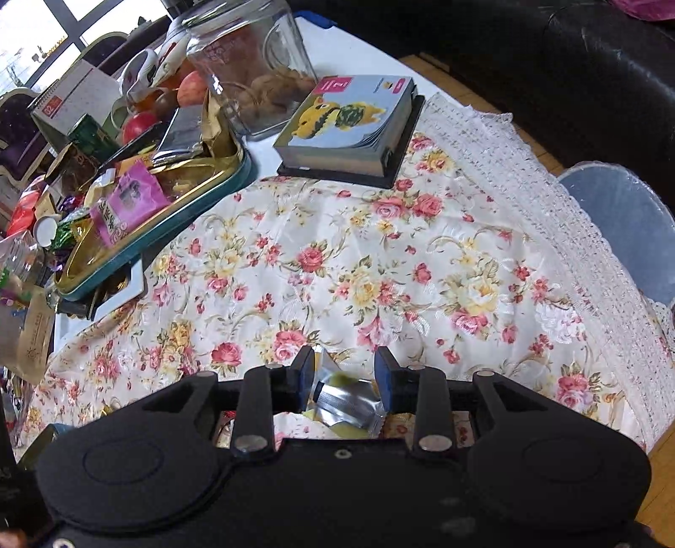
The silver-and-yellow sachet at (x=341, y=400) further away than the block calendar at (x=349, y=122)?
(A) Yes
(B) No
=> B
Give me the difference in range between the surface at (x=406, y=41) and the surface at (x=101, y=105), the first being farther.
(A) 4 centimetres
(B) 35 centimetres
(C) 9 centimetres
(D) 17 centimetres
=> B
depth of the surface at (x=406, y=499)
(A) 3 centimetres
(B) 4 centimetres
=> B
